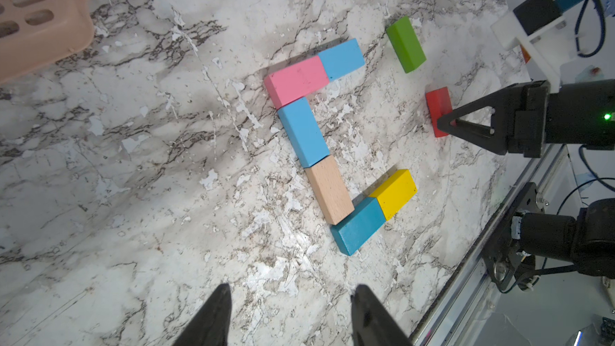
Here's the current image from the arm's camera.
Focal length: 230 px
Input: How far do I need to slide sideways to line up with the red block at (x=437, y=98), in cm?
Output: Just about 19.6 cm right.
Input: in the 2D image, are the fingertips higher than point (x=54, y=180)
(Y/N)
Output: N.
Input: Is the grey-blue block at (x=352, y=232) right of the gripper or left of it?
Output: For the grey-blue block at (x=352, y=232), it's right.
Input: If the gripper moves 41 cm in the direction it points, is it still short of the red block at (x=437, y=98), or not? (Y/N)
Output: N
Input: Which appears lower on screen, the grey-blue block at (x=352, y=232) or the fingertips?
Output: The fingertips are lower in the image.
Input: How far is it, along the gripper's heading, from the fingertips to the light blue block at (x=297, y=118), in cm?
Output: 15.0 cm forward.
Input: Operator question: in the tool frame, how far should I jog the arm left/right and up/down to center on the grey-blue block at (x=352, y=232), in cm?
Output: Go 6.4 cm right and 7.9 cm down.
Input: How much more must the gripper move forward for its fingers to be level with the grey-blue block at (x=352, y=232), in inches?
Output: 4.7 in.
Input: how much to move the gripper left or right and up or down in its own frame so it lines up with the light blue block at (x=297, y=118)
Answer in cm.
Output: Shift 0.7 cm right and 2.3 cm up.
